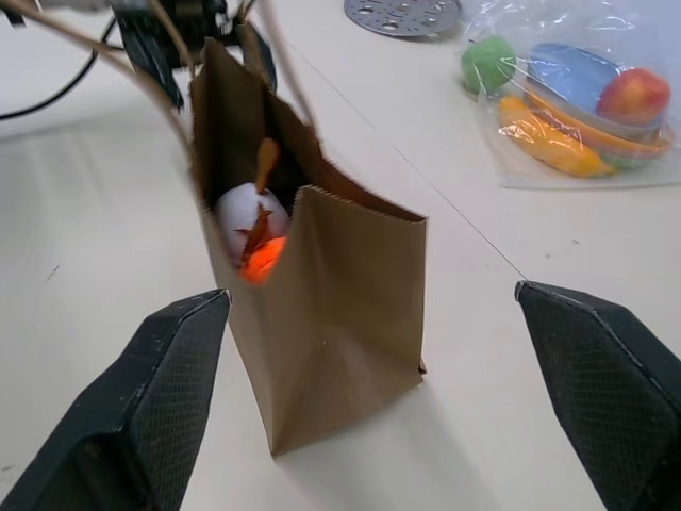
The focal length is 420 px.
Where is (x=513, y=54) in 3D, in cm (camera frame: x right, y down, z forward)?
(22.7, -25.7, 53.0)

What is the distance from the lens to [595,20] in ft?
1.701

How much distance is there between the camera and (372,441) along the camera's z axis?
0.827ft

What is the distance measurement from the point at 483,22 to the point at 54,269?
598mm

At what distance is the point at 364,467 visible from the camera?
242mm

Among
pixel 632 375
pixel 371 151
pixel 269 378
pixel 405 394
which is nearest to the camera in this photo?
pixel 632 375

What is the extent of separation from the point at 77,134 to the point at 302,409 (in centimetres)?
33.5

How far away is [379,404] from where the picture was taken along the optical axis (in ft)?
0.872

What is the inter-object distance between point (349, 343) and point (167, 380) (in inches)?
7.72

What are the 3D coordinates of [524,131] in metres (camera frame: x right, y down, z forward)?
(0.222, -0.147, 0.490)

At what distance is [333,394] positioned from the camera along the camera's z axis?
26.3 centimetres

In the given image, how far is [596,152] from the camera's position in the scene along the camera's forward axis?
467mm

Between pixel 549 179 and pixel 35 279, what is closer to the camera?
pixel 35 279

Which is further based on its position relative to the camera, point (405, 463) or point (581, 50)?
point (581, 50)

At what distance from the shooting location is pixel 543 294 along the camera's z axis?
0.091 meters

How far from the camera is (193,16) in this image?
28.6 cm

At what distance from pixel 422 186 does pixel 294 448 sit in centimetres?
28.2

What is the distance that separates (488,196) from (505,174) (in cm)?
5.1

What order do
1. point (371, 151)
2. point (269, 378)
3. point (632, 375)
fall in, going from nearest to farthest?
point (632, 375), point (269, 378), point (371, 151)

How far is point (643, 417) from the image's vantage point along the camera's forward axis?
0.202 ft

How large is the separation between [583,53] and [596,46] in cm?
1.9

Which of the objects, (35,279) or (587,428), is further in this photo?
(35,279)

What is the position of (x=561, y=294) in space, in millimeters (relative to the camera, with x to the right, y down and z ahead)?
(47, 8, 87)
